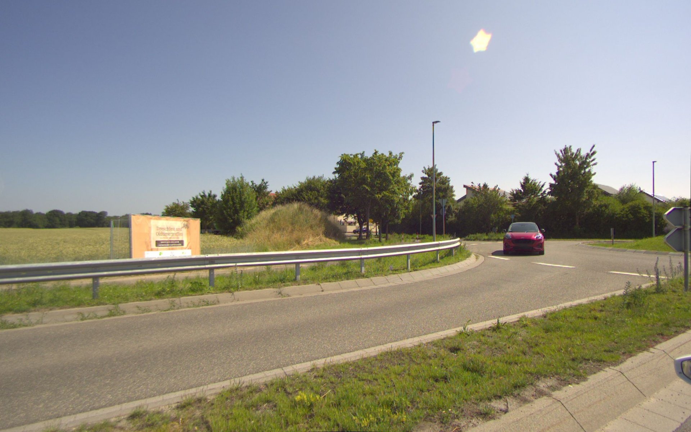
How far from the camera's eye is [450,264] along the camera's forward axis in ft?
39.3

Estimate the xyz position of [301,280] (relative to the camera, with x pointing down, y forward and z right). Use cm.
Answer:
(141, 841, -110)

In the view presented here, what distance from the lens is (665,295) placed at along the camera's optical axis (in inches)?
239

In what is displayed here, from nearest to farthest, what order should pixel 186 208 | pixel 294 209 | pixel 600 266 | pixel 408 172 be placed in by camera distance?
pixel 600 266 < pixel 294 209 < pixel 408 172 < pixel 186 208

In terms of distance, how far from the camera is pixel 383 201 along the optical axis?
101ft

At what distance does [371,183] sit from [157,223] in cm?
1903

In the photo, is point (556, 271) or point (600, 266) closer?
point (556, 271)

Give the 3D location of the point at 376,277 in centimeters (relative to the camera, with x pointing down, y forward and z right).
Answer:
(147, 924, 74)

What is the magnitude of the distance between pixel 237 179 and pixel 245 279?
1497 inches

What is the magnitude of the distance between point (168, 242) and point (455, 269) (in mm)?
10874

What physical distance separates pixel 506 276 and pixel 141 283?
9429mm

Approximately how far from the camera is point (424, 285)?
27.8ft

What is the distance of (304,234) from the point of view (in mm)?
24743

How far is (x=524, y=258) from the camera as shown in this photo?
13.7 meters

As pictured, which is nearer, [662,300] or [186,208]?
[662,300]

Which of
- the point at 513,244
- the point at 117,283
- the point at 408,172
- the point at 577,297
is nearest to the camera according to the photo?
the point at 577,297

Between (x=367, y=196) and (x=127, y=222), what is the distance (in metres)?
19.3

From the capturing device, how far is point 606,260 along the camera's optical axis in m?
12.5

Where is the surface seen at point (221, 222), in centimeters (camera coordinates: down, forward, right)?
(42, 4323, -1543)

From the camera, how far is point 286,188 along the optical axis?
52.3 m

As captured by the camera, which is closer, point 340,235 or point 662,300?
point 662,300

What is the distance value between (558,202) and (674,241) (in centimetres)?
4209

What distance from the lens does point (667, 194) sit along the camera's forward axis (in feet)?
159
